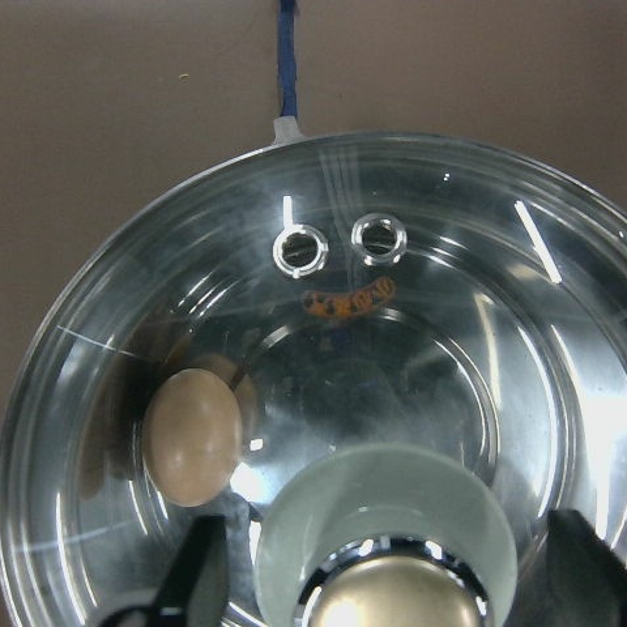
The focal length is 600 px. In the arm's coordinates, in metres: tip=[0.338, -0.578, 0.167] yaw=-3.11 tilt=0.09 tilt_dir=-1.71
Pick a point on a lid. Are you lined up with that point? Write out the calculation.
Lid: at (404, 297)
Spot straight below the gripper: (384, 536)
Error right in the image ≈ 0.019 m
Error up in the image ≈ 0.064 m
Image right, in the arm's axes = (cos(yaw), sin(yaw)) = (cos(-3.11), sin(-3.11)) = (-1.000, -0.032)
Image up, in the arm's axes = (-sin(yaw), cos(yaw)) = (0.032, -1.000)
Move = error right × image right + error up × image up = 0.019 × (-1.000, -0.032) + 0.064 × (0.032, -1.000) = (-0.017, -0.065) m
Target = tip + move = (0.338, -0.578) + (-0.017, -0.065) = (0.321, -0.643) m
Length of the move = √((-0.017)² + (-0.065)²) = 0.067 m
Lined up (within 0.02 m)? 0.067 ≥ 0.02, so no
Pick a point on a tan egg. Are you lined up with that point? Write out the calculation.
Tan egg: at (192, 436)
Spot straight below the gripper: (384, 536)
Error right in the image ≈ -0.072 m
Error up in the image ≈ 0.008 m
Image right, in the arm's axes = (cos(yaw), sin(yaw)) = (cos(-3.11), sin(-3.11)) = (-1.000, -0.032)
Image up, in the arm's axes = (-sin(yaw), cos(yaw)) = (0.032, -1.000)
Move = error right × image right + error up × image up = -0.072 × (-1.000, -0.032) + 0.008 × (0.032, -1.000) = (0.072, -0.006) m
Target = tip + move = (0.338, -0.578) + (0.072, -0.006) = (0.410, -0.584) m
Length of the move = √(0.072² + (-0.006)²) = 0.072 m
Lined up (within 0.02 m)? 0.072 ≥ 0.02, so no
